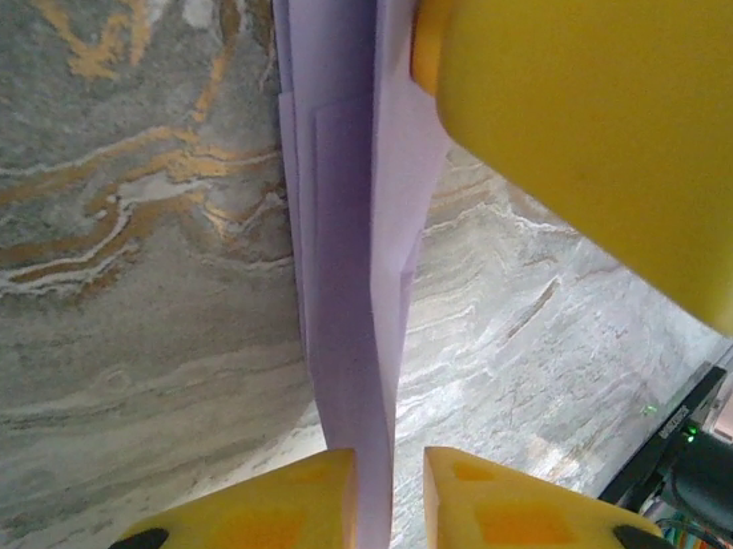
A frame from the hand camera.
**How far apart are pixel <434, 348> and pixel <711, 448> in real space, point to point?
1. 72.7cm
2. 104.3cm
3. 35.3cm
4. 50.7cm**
3. 35.3cm

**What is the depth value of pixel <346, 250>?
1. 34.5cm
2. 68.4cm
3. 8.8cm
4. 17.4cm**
3. 8.8cm

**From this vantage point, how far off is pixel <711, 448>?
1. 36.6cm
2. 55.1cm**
1. 36.6cm

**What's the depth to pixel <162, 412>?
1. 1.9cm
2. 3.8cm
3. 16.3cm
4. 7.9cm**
4. 7.9cm

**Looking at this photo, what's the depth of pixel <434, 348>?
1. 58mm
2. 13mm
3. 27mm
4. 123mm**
4. 123mm

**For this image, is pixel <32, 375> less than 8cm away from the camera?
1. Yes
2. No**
1. Yes

